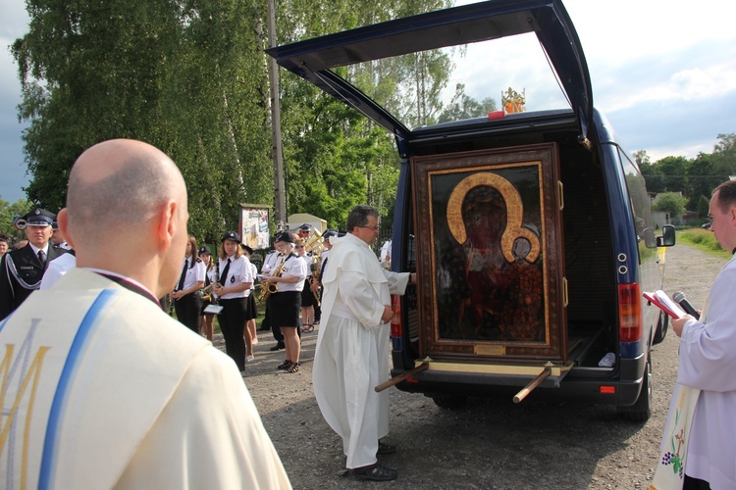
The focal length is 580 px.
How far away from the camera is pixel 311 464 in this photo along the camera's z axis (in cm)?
477

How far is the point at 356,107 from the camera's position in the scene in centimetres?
475

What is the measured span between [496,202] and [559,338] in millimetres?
1172

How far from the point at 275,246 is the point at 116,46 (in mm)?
13563

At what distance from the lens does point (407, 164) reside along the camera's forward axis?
16.9 feet

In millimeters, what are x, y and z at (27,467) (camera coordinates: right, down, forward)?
(-608, 399, 1046)

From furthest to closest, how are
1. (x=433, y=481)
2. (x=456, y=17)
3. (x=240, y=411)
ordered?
(x=433, y=481) > (x=456, y=17) > (x=240, y=411)

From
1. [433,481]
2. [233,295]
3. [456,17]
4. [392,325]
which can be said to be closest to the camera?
[456,17]

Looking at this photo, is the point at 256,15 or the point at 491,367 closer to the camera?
the point at 491,367

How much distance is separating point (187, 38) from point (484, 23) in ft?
55.4

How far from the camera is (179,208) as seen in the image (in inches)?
50.7

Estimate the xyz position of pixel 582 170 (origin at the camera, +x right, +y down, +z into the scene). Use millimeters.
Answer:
(2481, -869, 6766)

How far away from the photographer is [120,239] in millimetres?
1204

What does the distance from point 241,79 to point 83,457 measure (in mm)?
18863

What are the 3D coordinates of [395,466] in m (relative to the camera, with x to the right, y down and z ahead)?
(0.22, 1.76, 4.62)

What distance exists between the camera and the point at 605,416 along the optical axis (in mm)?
5660

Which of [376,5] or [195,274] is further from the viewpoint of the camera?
[376,5]

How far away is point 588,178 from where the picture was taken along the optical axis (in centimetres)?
686

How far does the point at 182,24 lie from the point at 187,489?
1989cm

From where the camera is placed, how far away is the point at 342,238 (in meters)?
4.96

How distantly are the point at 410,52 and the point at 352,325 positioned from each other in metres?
2.14

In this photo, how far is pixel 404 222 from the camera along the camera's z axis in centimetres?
516

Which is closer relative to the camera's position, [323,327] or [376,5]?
[323,327]
